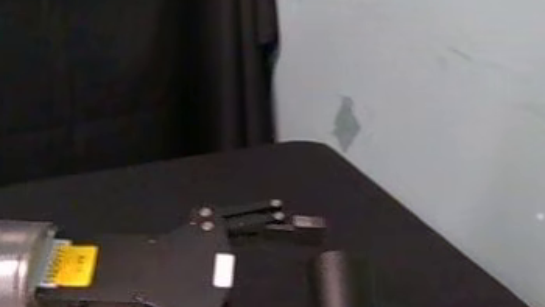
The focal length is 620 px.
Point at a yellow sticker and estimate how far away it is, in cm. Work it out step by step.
Location: (80, 267)
Endpoints: (52, 265), (94, 265)
Apparent size = 94 − 52 = 42 px
True size ≈ 2.0 cm
Distance from the camera = focal length × true size / apparent size = 620 × 2.0 / 42 = 29.5 cm
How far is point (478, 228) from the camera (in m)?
0.573
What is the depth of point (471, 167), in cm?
56.8
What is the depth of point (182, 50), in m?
0.913
